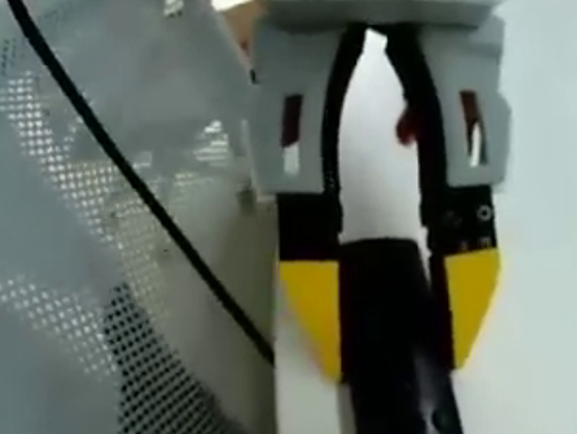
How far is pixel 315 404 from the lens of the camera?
14.3 centimetres

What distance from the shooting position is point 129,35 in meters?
0.174

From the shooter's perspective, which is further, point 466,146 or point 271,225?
point 271,225

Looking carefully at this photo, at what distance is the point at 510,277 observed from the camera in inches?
6.55

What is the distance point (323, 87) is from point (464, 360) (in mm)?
109

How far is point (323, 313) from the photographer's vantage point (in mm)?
135

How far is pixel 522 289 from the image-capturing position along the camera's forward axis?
0.161 m

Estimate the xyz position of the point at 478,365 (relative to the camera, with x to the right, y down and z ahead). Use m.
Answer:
(0.073, 0.060, 0.141)

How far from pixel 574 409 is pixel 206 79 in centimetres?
24.4

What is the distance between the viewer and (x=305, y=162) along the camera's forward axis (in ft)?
0.438

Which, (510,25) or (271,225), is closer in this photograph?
(271,225)

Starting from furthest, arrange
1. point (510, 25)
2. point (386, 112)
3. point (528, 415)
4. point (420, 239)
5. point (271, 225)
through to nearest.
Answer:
point (510, 25), point (386, 112), point (271, 225), point (420, 239), point (528, 415)

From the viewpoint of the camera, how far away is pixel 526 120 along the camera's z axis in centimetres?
25.2

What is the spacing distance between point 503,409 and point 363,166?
153 millimetres

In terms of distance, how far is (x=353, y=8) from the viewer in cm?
11.1

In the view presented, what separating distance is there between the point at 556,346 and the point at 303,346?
0.108m

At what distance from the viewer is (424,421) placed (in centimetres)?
11.6

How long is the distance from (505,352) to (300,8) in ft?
0.492

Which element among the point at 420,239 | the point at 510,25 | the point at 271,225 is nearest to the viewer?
the point at 420,239

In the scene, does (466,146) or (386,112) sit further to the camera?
(386,112)

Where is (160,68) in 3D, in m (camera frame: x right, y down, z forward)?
(-0.070, -0.075, 0.194)

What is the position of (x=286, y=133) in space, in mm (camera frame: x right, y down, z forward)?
(-2, -27, 134)
